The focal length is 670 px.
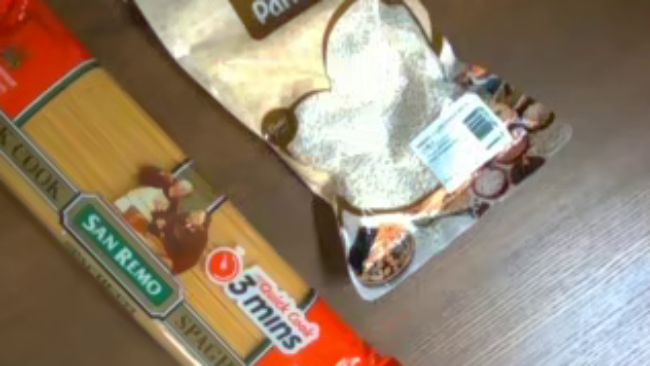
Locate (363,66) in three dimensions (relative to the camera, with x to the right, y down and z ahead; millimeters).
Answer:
(22, -68, 396)

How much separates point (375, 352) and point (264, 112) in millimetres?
156

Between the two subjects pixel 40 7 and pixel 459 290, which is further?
pixel 459 290

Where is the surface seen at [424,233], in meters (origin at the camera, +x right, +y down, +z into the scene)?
(0.058, 0.030, 0.396)

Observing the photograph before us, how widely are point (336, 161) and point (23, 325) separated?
20.7 centimetres

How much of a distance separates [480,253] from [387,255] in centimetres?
6.4

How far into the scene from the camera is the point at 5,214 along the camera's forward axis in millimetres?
383

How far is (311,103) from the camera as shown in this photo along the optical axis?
394 millimetres

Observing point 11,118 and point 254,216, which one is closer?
point 11,118

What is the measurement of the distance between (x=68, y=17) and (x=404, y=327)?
0.274 meters

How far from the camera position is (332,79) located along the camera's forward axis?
0.395 meters

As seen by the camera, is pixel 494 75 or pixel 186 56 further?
pixel 494 75

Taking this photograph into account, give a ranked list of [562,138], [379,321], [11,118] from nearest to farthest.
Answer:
1. [11,118]
2. [562,138]
3. [379,321]

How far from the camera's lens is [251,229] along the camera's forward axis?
1.252ft

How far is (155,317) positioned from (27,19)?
17.8cm

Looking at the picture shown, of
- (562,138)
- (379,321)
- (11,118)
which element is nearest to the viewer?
(11,118)

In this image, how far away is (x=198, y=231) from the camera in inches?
14.50

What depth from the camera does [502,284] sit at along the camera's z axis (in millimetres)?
421

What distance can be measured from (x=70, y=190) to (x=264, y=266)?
0.113 meters

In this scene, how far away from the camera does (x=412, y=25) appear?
0.395m

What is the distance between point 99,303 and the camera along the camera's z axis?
1.277 feet

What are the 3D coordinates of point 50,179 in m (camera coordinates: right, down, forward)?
(-0.148, -0.002, 0.356)

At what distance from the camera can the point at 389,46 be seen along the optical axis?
0.397 meters
